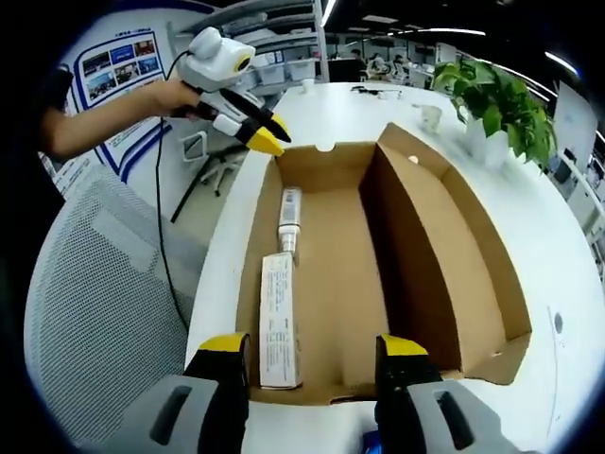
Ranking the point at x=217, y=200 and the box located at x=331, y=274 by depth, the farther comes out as the point at x=217, y=200.
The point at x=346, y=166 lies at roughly twenty-eight centimetres from the camera.
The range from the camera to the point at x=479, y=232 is twenty-one centimetres.
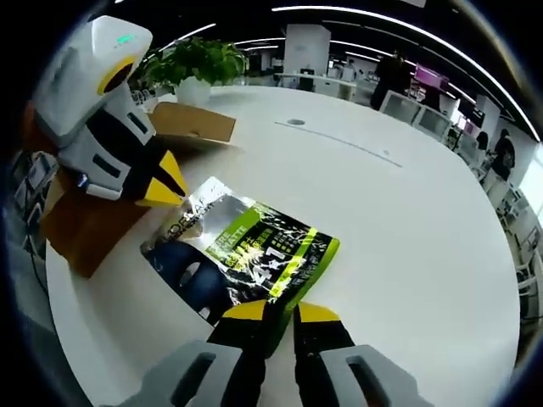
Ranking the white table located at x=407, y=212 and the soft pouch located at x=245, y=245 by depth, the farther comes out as the white table.
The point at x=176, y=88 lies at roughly forty-five centimetres from the camera.
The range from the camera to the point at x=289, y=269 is fourteen centimetres.
